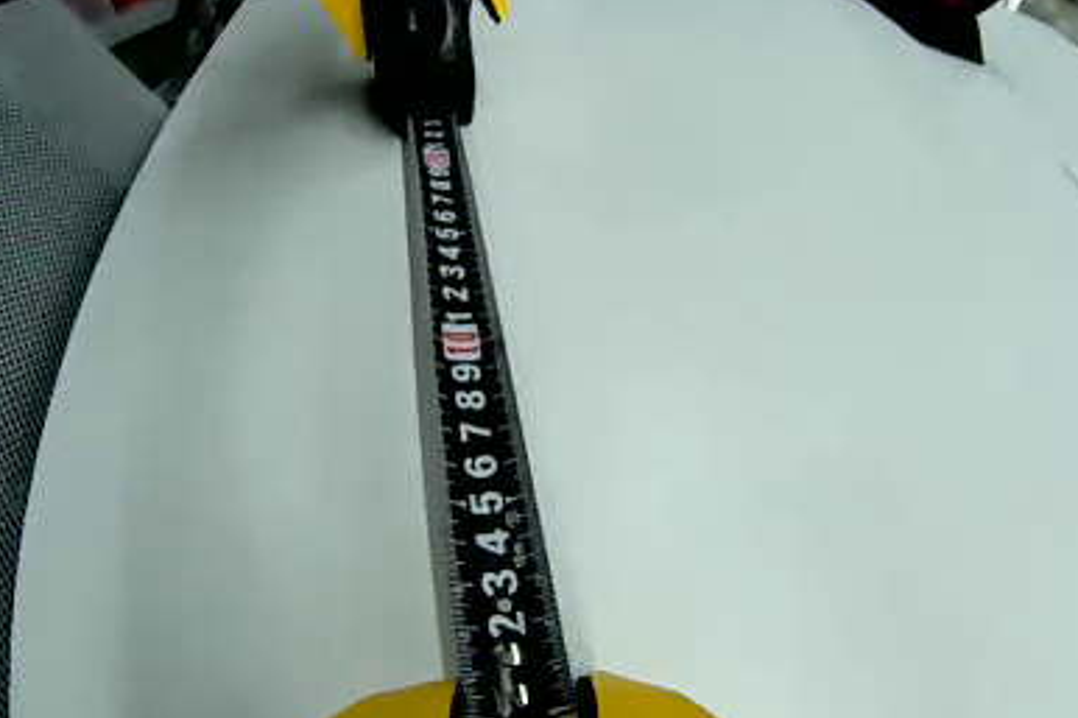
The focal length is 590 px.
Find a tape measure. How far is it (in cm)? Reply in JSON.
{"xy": [512, 669], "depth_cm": 11.3}
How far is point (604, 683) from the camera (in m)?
0.098
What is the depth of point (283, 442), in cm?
16.3
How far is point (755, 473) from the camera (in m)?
0.152
